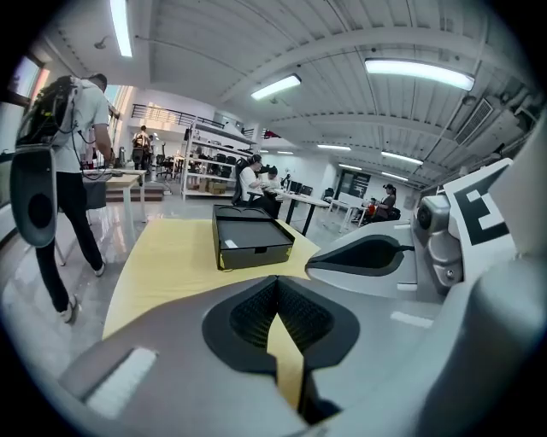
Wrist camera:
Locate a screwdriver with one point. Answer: screwdriver not visible
box visible? Answer: yes
